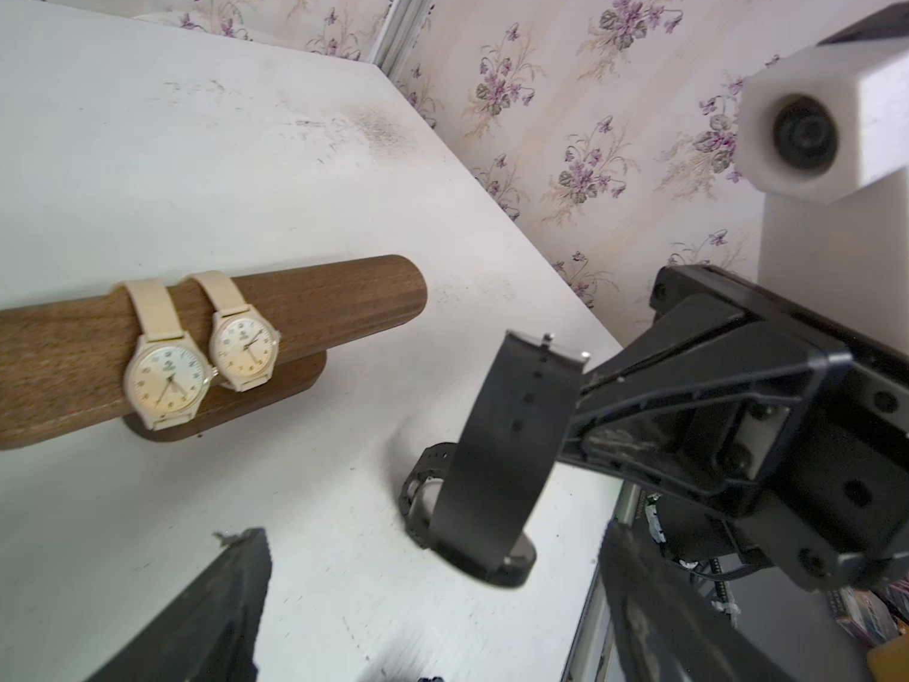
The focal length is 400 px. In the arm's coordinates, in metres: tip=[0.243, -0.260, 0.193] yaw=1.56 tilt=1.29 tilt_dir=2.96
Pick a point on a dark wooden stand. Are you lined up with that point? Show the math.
Dark wooden stand: at (27, 368)
Where the gripper would land, going straight down: (258, 648)
Offset right in the picture ≈ -0.126 m
Offset up in the picture ≈ 0.064 m
Picture right, in the arm's axes = (cos(yaw), sin(yaw)) = (cos(1.56), sin(1.56)) = (0.011, 1.000)
Picture up, in the arm's axes = (-sin(yaw), cos(yaw)) = (-1.000, 0.011)
Move = offset right × picture right + offset up × picture up = -0.126 × (0.011, 1.000) + 0.064 × (-1.000, 0.011) = (-0.065, -0.125) m
New position = tip + move = (0.243, -0.260) + (-0.065, -0.125) = (0.178, -0.385) m
Distance to move = √((-0.065)² + (-0.125)²) = 0.141 m
Lined up (within 0.02 m)? 0.141 ≥ 0.02, so no
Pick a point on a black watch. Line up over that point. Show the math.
Black watch: at (498, 449)
Where the gripper would land, going straight down: (258, 648)
Offset right in the picture ≈ 0.007 m
Offset up in the picture ≈ 0.017 m
Picture right, in the arm's axes = (cos(yaw), sin(yaw)) = (cos(1.56), sin(1.56)) = (0.011, 1.000)
Picture up, in the arm's axes = (-sin(yaw), cos(yaw)) = (-1.000, 0.011)
Move = offset right × picture right + offset up × picture up = 0.007 × (0.011, 1.000) + 0.017 × (-1.000, 0.011) = (-0.017, 0.007) m
New position = tip + move = (0.243, -0.260) + (-0.017, 0.007) = (0.226, -0.253) m
Distance to move = √((-0.017)² + 0.007²) = 0.018 m
Lined up before moving (within 0.02 m)? 0.018 < 0.02, so yes
